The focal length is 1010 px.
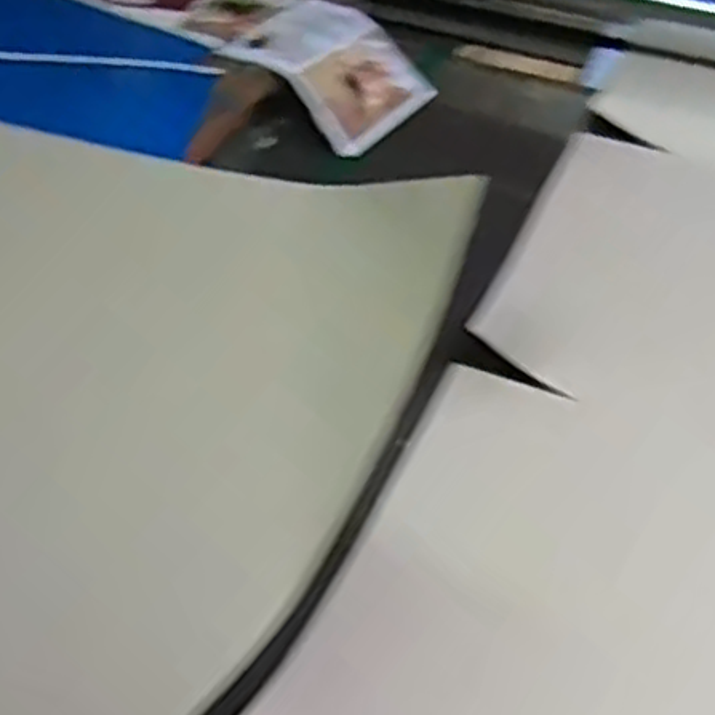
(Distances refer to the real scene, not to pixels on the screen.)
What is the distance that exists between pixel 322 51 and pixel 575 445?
612mm

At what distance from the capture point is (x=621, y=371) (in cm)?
86.5

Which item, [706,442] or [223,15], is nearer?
[706,442]

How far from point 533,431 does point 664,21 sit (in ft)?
2.534

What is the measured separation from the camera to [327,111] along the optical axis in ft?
3.757

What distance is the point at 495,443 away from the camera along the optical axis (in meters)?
0.811

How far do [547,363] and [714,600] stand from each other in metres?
0.230

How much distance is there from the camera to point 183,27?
1.207 m

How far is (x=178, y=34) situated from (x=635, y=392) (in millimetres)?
702

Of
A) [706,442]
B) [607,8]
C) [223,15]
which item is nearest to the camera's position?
[706,442]

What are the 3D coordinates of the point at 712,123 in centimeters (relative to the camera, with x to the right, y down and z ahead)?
(44.2, -28.9, 122.1)

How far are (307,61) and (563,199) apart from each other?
13.65 inches

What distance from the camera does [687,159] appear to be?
3.832 ft

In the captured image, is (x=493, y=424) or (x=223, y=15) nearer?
(x=493, y=424)

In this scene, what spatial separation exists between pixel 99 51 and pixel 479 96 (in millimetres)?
474

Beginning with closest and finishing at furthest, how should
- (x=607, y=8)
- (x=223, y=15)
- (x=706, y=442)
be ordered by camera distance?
(x=706, y=442), (x=223, y=15), (x=607, y=8)

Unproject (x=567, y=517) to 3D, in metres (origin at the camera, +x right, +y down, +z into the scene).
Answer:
(0.159, 0.119, 0.779)

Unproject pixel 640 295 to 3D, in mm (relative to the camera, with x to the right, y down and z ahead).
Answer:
(268, -59, 949)

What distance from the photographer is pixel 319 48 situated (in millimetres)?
1186

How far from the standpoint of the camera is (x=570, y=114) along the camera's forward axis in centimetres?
124.2

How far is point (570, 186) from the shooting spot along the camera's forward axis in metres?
1.095

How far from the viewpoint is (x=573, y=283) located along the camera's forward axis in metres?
0.966
